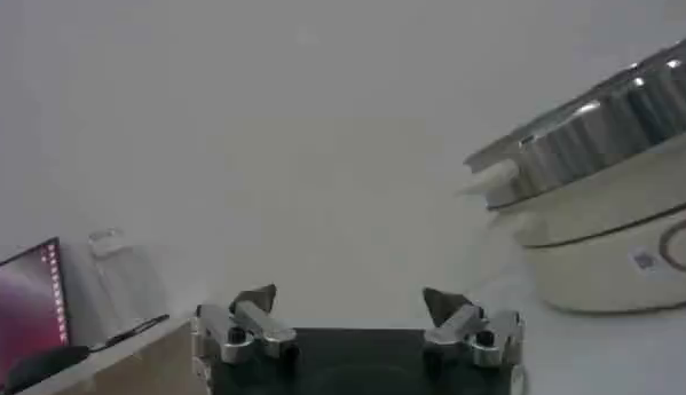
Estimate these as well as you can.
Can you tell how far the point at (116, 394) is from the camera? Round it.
~40 centimetres
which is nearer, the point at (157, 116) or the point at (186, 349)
the point at (186, 349)
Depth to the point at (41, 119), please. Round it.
~69 centimetres
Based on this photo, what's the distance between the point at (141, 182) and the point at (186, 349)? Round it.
~34 centimetres
